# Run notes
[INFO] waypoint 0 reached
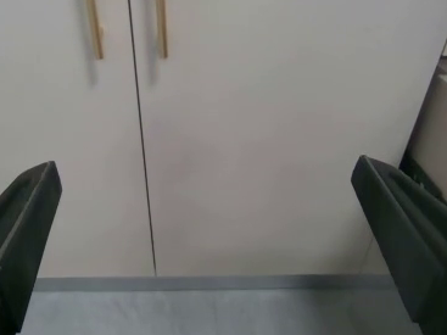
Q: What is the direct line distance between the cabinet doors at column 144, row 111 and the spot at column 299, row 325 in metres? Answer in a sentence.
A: The cabinet doors at column 144, row 111 and the spot at column 299, row 325 sit about 0.527 meters from each other.
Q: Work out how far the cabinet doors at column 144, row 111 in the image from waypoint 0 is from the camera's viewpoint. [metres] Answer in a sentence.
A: The distance from the camera to the cabinet doors at column 144, row 111 in the image from waypoint 0 comes out to 0.552 meters.
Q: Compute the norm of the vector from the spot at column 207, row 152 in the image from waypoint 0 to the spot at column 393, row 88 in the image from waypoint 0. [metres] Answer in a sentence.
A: The spot at column 207, row 152 in the image from waypoint 0 and the spot at column 393, row 88 in the image from waypoint 0 are 0.271 meters apart.
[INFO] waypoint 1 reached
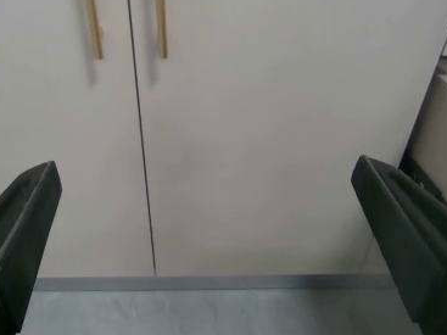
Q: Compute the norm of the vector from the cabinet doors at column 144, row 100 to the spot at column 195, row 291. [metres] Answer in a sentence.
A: The distance of the cabinet doors at column 144, row 100 from the spot at column 195, row 291 is about 0.469 meters.
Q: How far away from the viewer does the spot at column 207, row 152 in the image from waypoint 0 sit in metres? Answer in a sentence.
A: The distance between the lens and the spot at column 207, row 152 in the image from waypoint 0 is 0.601 meters.
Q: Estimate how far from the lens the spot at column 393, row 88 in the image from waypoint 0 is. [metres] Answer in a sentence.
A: The spot at column 393, row 88 in the image from waypoint 0 appears at a camera distance of 0.574 meters.
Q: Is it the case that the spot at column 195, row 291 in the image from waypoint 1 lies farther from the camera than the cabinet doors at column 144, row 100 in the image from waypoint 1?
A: Yes.
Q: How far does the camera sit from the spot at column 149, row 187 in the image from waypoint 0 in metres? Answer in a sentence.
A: Measured from the camera, the spot at column 149, row 187 in the image from waypoint 0 is 0.627 meters away.
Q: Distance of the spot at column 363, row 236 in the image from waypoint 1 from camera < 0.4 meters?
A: No.
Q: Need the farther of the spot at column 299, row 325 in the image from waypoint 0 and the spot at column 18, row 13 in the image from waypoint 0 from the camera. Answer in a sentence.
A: Of the spot at column 299, row 325 in the image from waypoint 0 and the spot at column 18, row 13 in the image from waypoint 0, the one sitting further away is the spot at column 299, row 325 in the image from waypoint 0.
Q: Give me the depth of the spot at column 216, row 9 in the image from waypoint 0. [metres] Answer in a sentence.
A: The distance between the lens and the spot at column 216, row 9 in the image from waypoint 0 is 0.487 meters.
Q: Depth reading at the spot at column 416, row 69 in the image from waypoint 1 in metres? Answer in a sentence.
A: The spot at column 416, row 69 in the image from waypoint 1 appears at a camera distance of 0.562 meters.
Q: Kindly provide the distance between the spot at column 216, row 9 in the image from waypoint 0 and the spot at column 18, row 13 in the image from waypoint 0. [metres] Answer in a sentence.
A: The real-world distance between the spot at column 216, row 9 in the image from waypoint 0 and the spot at column 18, row 13 in the image from waypoint 0 is approximately 0.238 meters.
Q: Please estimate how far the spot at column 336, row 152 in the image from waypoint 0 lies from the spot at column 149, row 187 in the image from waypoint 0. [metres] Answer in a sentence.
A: Taking depth into account, the spot at column 336, row 152 in the image from waypoint 0 and the spot at column 149, row 187 in the image from waypoint 0 are 0.294 meters apart.
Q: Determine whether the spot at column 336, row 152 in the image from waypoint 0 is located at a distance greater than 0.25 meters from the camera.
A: Yes.
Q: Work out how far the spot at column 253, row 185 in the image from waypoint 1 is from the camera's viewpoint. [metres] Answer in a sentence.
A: The image puts the spot at column 253, row 185 in the image from waypoint 1 at a depth of 0.646 meters.
